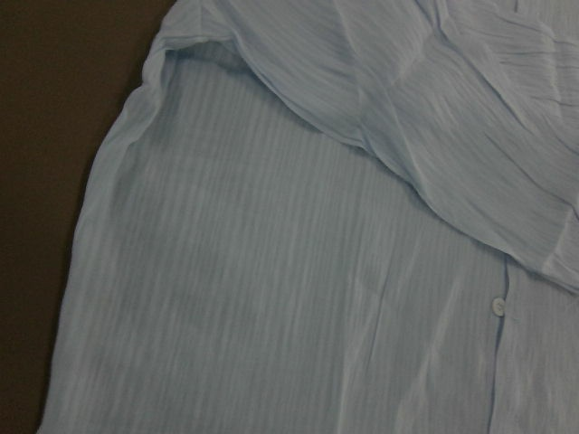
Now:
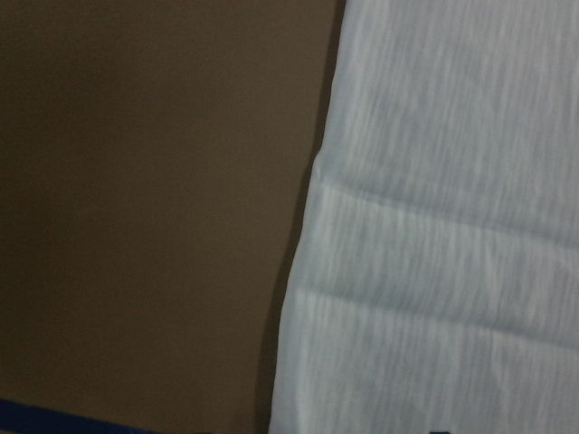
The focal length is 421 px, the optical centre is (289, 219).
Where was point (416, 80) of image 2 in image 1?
[135, 342]
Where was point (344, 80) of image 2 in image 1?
[60, 354]
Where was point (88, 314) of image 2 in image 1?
out of view
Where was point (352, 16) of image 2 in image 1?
[72, 287]
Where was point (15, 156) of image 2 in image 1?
out of view
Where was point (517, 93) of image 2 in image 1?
[232, 339]
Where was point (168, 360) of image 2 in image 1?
out of view
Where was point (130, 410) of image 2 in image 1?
out of view
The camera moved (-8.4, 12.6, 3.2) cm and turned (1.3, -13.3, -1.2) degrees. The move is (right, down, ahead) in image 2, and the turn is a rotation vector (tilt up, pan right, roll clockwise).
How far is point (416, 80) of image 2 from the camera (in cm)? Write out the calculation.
Same point in image 1: (135, 342)
Lens distortion: small
With the camera's turn undone = (135, 342) rotated by (-1.3, 13.3, 1.2) degrees = (236, 343)
Shift in y = 343 - 80 = 263 px
Pixels from centre = 343 - 219 = 124 px
Depth = (focal length * move down - pixels from centre * move ahead) / shift = (421 * 12.6 - 124 * 3.2) / 263 = (5304.6 - 396.8) / 263 = 4907.8 / 263 = 18.7 cm
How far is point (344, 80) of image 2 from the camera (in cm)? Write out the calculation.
Same point in image 1: (60, 354)
Lens distortion: small
With the camera's turn undone = (60, 354) rotated by (-1.3, 13.3, 1.2) degrees = (171, 348)
Shift in y = 348 - 80 = 268 px
Pixels from centre = 348 - 219 = 129 px
Depth = (focal length * move down - pixels from centre * move ahead) / shift = (421 * 12.6 - 129 * 3.2) / 268 = (5304.6 - 412.8) / 268 = 4891.8 / 268 = 18.3 cm
